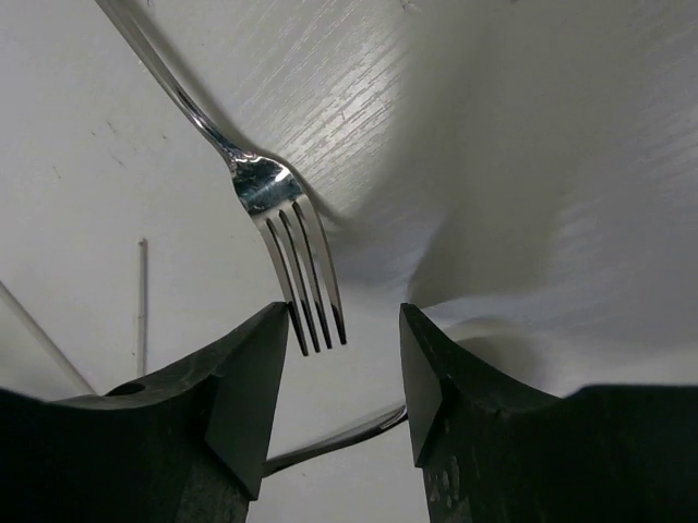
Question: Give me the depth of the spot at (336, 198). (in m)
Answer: 0.138 meters, roughly.

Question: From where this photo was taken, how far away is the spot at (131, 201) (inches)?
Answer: Around 6.8 inches.

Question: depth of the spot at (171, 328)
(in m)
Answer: It's about 0.216 meters away.

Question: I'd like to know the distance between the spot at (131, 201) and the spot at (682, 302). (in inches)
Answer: Approximately 7.6 inches.

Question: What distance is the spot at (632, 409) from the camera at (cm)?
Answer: About 3.3 centimeters from the camera.

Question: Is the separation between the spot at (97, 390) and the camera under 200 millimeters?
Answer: no

